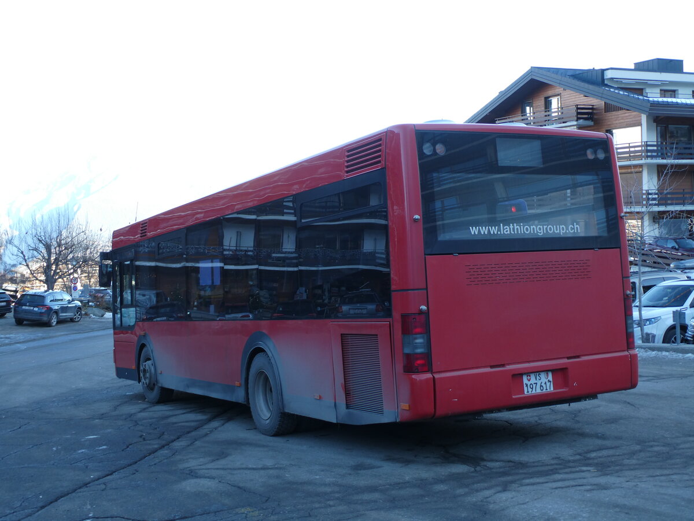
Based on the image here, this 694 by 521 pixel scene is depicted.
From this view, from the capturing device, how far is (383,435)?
8.40 m

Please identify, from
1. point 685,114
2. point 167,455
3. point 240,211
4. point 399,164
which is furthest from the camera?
point 685,114

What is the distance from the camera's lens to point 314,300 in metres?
7.75

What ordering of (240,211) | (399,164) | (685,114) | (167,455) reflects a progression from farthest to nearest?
(685,114), (240,211), (167,455), (399,164)

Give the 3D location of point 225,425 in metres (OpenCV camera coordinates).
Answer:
(-1.52, 2.05, 9.85)

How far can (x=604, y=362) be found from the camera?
735 cm

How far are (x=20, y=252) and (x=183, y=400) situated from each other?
65.6 meters

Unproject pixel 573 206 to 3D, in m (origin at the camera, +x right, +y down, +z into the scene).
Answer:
(2.11, -0.50, 7.36)

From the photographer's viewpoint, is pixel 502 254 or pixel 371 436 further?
pixel 371 436

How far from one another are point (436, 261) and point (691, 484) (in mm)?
2532

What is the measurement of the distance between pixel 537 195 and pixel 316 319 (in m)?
2.40

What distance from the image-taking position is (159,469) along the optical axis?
7.16 metres

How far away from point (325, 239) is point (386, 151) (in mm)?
1206

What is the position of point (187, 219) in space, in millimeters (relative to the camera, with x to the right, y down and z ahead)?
(-2257, -576, 11164)

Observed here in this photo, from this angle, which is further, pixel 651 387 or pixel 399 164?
pixel 651 387

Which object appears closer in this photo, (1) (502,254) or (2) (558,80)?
(1) (502,254)

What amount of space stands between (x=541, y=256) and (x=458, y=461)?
1960 mm

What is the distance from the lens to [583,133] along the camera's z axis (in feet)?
25.0

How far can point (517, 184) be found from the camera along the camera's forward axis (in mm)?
7062

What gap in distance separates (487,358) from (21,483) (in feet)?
13.7

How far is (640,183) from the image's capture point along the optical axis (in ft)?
131

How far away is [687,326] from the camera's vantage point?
1691 centimetres

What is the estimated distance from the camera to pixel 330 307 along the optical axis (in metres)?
7.46
